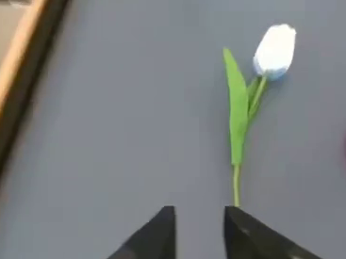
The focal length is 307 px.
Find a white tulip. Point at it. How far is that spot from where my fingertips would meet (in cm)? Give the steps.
Where the fingertips would meet: at (200, 222), depth ~ 11.0 cm
White tulip: at (273, 50), depth ~ 30.4 cm
Forward = object depth - fingertip depth = 30.4 - 11.0 = 19.4 cm
Right of the fingertips ~ 9.2 cm
Down from the fingertips ~ -13.8 cm
Distance = sqrt(forward**2 + right**2 + down**2) = sqrt(19.4**2 + 9.2**2 + (-13.8)**2) = 25.5 cm
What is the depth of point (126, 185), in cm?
28.8
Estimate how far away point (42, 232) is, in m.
0.28
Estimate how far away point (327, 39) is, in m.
0.33
